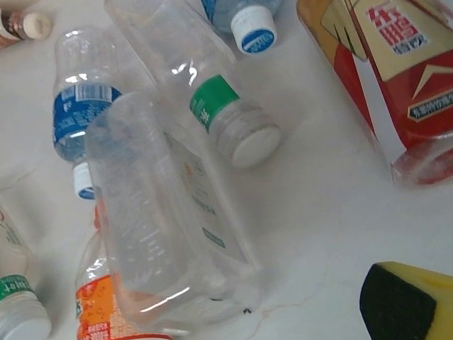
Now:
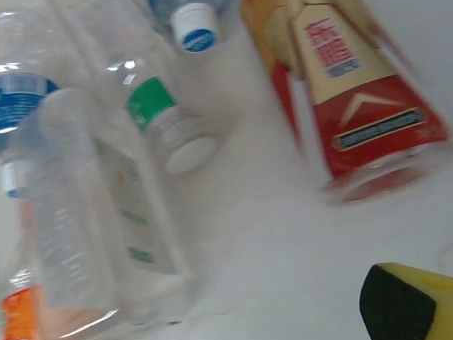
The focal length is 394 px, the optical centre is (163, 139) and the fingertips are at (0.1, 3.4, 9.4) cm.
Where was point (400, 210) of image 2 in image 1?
out of view
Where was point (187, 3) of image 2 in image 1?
[245, 7]
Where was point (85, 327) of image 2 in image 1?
[166, 300]
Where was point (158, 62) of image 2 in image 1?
[219, 63]
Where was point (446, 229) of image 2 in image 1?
out of view
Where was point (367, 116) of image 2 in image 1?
[440, 85]
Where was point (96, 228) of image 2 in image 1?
[170, 209]
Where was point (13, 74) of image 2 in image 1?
[82, 84]
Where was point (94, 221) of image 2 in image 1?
[168, 202]
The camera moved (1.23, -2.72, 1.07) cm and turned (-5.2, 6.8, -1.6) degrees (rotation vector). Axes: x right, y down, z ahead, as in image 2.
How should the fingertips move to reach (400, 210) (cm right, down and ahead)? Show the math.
Same point in image 1: out of view, so can't triangulate
Depth by eye ≈ 21.8 cm
Right of the camera = (x - centre x) · depth / focal length = (400 - 163) · 21.8 / 394 = 13.1 cm
Down from the camera = (y - centre y) · depth / focal length = (210 - 139) · 21.8 / 394 = 3.9 cm
Offset = (right, down, depth) - fingertips = (13.1, 3.9, 21.8) - (0.1, 3.4, 9.4) = (13.0, 0.5, 12.4) cm
Between the fingers? no
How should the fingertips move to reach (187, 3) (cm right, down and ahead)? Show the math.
Same point in image 1: (245, 7)
Lens distortion: small
Corrected for the turn = (245, 7) rotated by (5.2, -6.8, 1.6) degrees = (203, -30)
Shift in y = -30 - 3 = -33 px
Pixels from centre = -30 - 139 = -169 px
Depth = (focal length · move down - pixels from centre · move ahead) / shift = (394 · (-2.72) - (-169) · 1.07) / (-33) = (-1071.68 - (-180.83)) / (-33) = -890.85 / (-33) = 27.0 cm
Right of the camera = (x - centre x) · depth / focal length = (187 - 163) · 27.0 / 394 = 1.6 cm
Down from the camera = (y - centre y) · depth / focal length = (3 - 139) · 27.0 / 394 = -9.3 cm
Offset = (right, down, depth) - fingertips = (1.6, -9.3, 27.0) - (0.1, 3.4, 9.4) = (1.5, -12.7, 17.6) cm
Between the fingers? no
